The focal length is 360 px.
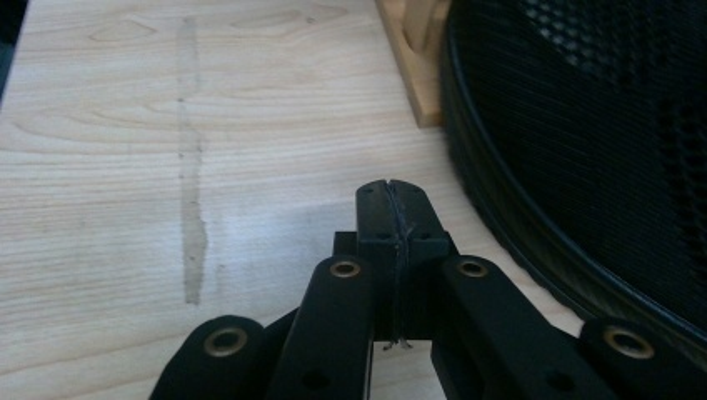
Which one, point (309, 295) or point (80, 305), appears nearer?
point (309, 295)

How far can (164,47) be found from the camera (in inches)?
6.99

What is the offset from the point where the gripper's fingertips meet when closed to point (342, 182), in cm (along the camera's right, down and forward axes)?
(-1.4, -1.5, 3.3)

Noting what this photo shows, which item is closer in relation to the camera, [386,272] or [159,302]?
[386,272]

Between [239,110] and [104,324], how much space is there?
96mm

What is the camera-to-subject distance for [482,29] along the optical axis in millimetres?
157

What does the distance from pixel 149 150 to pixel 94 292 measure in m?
0.059

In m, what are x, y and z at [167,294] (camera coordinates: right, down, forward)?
(-0.064, 0.032, 0.124)

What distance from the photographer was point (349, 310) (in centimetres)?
6.2

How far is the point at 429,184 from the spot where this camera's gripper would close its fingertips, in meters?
0.042

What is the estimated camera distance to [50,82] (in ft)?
0.542

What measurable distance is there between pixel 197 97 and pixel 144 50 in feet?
0.143

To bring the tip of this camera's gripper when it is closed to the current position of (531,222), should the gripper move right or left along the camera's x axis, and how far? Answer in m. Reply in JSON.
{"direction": "right", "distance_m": 0.052}

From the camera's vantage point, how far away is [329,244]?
0.133m

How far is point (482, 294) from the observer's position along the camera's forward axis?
66 mm

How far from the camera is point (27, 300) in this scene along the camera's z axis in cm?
12.1

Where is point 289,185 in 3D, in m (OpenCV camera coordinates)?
(-0.026, -0.006, 0.144)

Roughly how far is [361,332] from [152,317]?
9.4 centimetres

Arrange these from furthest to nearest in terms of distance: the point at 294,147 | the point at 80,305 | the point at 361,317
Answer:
1. the point at 294,147
2. the point at 80,305
3. the point at 361,317

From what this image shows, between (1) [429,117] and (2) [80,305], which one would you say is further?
(1) [429,117]

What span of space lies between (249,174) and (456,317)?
105 millimetres

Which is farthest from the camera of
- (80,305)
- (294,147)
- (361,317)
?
(294,147)

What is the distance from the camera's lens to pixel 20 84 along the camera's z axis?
0.540ft

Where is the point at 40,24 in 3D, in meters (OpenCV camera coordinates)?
(-0.159, -0.090, 0.183)

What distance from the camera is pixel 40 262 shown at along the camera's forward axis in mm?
127

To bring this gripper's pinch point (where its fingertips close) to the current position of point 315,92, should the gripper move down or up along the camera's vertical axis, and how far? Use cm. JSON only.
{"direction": "up", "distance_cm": 5.7}

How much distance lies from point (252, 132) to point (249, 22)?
0.238 feet
